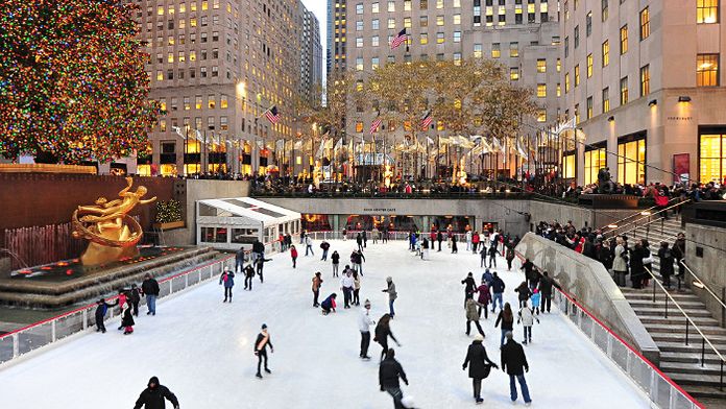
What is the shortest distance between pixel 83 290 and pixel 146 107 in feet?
57.1

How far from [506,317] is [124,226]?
17864mm

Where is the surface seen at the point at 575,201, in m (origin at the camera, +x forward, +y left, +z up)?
(24.00, -10.97, 0.13)

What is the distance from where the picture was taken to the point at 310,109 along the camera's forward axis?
61125 millimetres

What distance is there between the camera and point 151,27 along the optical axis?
235 ft

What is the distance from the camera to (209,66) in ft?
227

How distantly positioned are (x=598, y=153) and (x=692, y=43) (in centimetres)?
1171

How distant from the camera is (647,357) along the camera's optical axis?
9922mm

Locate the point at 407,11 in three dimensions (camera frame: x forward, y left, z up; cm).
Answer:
(7112, -679, 2947)

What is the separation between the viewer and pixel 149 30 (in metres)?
71.7

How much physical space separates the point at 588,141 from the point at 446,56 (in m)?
38.9

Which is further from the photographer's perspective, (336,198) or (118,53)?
(336,198)

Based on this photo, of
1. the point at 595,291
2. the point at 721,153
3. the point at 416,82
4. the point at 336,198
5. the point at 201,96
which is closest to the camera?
the point at 595,291

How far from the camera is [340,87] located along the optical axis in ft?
206

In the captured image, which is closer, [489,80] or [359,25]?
[489,80]

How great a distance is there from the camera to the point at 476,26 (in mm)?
75312

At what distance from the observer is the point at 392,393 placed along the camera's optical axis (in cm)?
728

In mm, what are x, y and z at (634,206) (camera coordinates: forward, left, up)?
(20422, -11948, -69)

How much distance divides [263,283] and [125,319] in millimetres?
7194

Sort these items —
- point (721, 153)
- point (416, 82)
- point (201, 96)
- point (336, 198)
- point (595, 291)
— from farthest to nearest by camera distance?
point (201, 96) > point (416, 82) > point (336, 198) > point (721, 153) > point (595, 291)

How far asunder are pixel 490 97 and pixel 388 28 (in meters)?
25.7

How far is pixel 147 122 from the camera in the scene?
2927cm

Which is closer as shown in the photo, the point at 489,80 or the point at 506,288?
the point at 506,288
